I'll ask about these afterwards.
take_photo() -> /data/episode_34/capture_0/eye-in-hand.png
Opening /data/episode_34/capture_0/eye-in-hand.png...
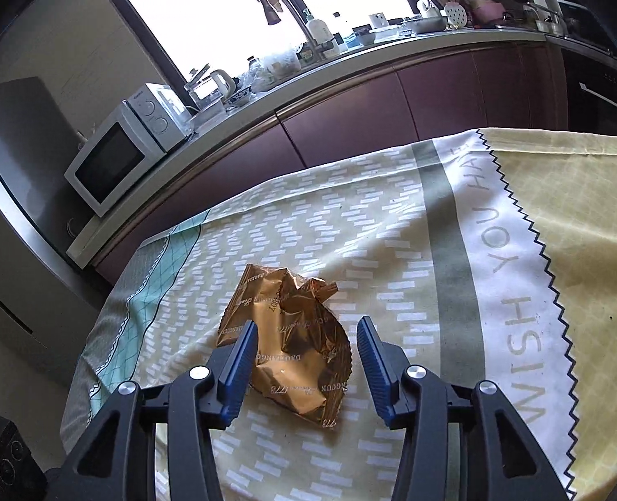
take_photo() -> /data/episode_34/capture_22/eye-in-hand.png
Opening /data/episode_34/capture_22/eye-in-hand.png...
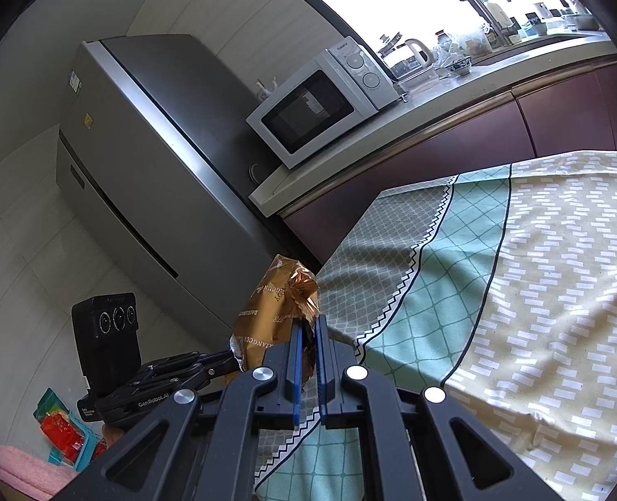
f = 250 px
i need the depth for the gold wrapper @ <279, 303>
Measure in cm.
About 15.2 centimetres
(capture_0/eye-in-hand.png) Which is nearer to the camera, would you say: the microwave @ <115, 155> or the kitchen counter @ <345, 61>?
The kitchen counter
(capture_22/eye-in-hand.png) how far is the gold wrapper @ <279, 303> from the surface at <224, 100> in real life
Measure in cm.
About 98.0 centimetres
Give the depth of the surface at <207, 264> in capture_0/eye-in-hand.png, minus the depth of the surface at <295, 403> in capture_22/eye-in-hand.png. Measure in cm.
18.8 centimetres
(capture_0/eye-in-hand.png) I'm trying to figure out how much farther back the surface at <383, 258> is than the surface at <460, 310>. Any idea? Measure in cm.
About 4.0 centimetres
